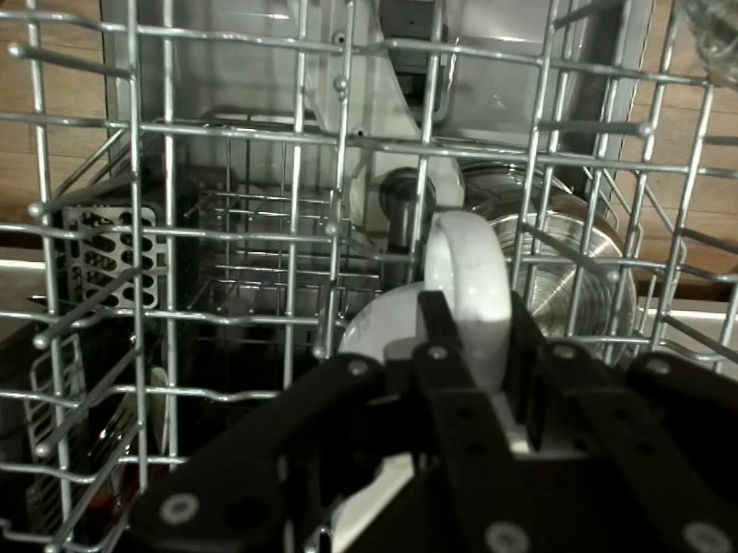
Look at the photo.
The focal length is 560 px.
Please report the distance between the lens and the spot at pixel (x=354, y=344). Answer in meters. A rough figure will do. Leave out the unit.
0.20
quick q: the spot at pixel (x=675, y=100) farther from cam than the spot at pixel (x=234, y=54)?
Yes.
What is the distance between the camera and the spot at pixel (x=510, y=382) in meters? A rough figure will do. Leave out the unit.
0.15
